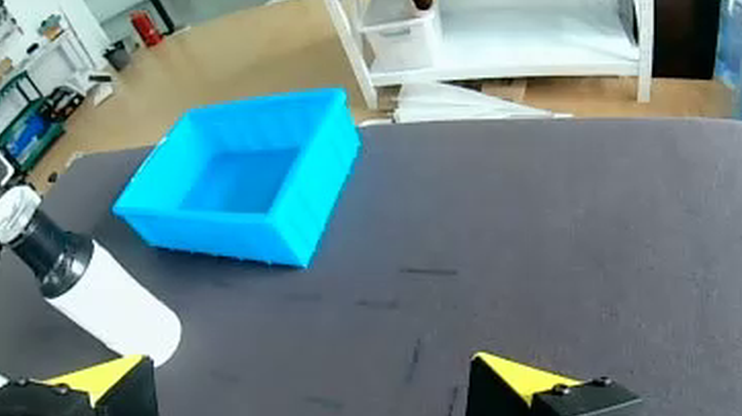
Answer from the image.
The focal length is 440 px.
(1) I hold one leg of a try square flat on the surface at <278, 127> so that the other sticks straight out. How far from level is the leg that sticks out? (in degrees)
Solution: 6°
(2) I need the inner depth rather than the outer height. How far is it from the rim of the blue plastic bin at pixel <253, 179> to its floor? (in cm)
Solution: 6.8 centimetres
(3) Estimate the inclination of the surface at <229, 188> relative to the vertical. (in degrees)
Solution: 88°
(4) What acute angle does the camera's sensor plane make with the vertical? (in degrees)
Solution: 45°
